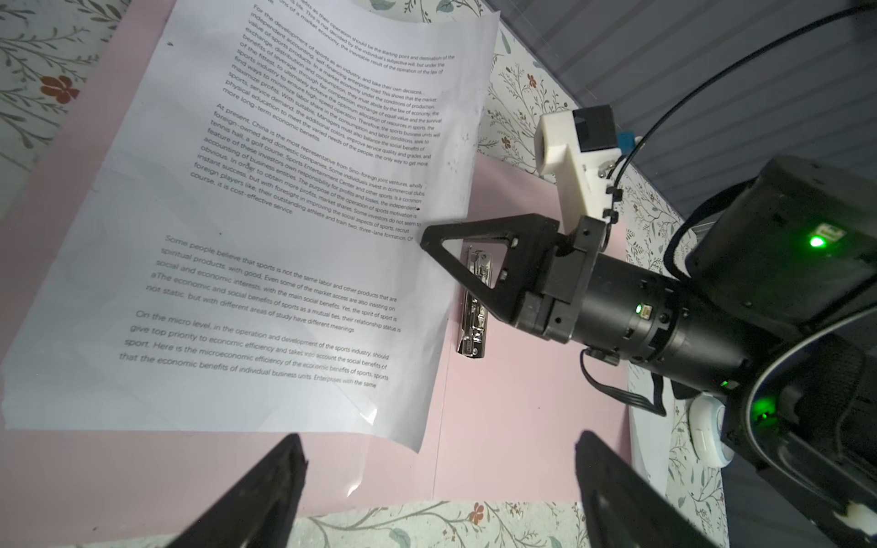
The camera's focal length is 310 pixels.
### For the pink folder @ <87, 486> to reach the silver clip @ <473, 322>, which vertical direction in the image does it need to move?
Up

### which direction does the pink folder @ <87, 486> have to move sideways to be centered in the pic?
Right

### Would the gripper's fingertips be short of the silver clip @ <473, 322> after a 4 inches push forward? Reply YES or NO.
YES

### In this photo, with respect to the silver clip @ <473, 322>, does the pink folder @ <87, 486> appear left or right?
Left

### The silver clip @ <473, 322> doesn't move, so does the pink folder @ <87, 486> have to travel farther from the camera or closer to the camera to get to it?
Farther

